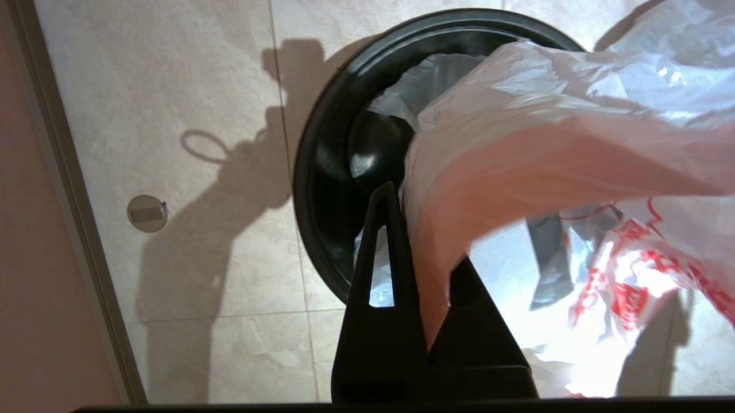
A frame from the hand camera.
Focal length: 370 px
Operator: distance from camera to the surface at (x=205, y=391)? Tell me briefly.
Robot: Looks like 650 mm.
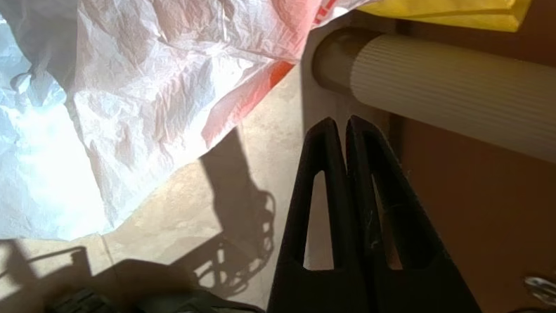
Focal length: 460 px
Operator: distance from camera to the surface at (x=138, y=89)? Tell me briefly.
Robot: Looks like 266 mm.
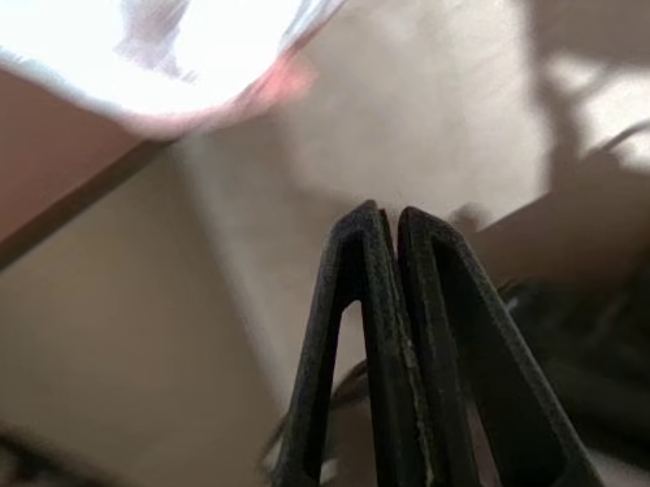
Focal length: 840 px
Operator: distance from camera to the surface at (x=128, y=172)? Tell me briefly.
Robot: Looks like 844 mm.
